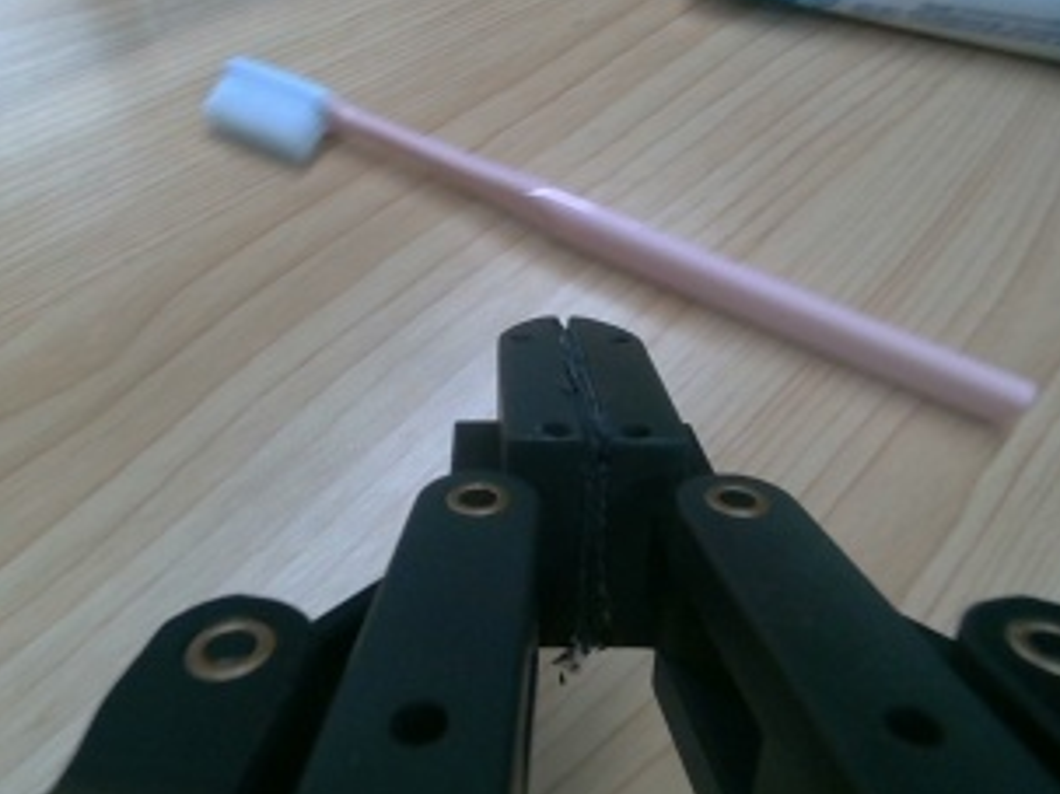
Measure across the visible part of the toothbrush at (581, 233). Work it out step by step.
Actual size ≈ 19.6 cm
Edges: (216, 88), (1022, 410)
Apparent size = √((1022 − 216)² + (410 − 88)²) = 868 px
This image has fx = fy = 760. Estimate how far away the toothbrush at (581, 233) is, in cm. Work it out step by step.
Distance from the camera = focal length × actual size / apparent size = 760 × 19.6 / 868 = 17.2 cm
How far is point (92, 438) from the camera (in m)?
0.137
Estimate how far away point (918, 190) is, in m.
0.194
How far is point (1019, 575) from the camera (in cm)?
14.6
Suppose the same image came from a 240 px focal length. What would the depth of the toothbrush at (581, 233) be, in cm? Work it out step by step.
Distance from the camera = focal length × actual size / apparent size = 240 × 19.6 / 868 = 5.4 cm
